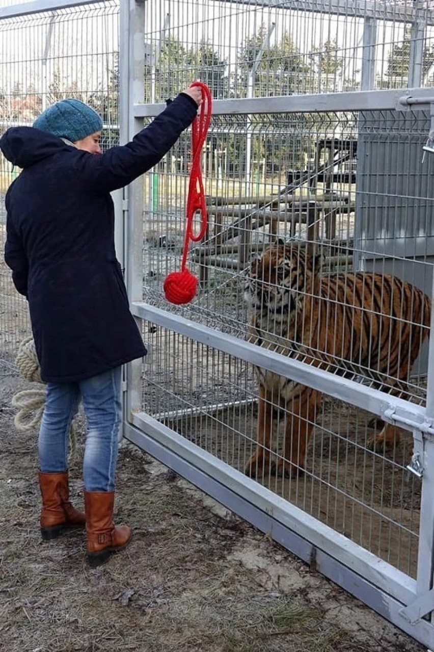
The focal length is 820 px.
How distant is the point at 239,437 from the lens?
4.54m

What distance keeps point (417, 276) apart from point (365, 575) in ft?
9.04

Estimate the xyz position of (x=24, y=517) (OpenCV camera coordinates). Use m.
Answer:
(-0.95, 0.94, 4.02)

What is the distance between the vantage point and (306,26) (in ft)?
12.1

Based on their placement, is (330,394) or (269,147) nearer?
(330,394)

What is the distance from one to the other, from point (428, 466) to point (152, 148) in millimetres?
1577

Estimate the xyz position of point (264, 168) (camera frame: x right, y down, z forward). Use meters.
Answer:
(0.22, -0.74, 3.83)

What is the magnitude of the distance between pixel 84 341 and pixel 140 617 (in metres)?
1.12

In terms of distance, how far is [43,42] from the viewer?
542cm

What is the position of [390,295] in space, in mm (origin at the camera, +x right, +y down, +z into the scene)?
(894, -154, 4207)

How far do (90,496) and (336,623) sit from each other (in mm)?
1162

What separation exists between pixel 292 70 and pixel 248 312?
1.22 m

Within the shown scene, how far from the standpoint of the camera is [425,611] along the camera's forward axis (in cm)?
289

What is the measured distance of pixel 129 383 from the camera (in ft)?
16.1

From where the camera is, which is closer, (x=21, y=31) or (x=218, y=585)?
(x=218, y=585)

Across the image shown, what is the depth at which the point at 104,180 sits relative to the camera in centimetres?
326

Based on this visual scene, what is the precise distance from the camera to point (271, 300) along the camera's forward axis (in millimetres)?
4098

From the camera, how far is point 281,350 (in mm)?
3939

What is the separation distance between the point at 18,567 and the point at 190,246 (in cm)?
183

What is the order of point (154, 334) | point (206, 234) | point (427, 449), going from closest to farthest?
1. point (427, 449)
2. point (206, 234)
3. point (154, 334)

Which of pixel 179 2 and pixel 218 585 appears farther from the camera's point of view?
pixel 179 2

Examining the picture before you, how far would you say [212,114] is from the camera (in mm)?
3875

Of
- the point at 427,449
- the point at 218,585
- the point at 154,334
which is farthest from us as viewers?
the point at 154,334
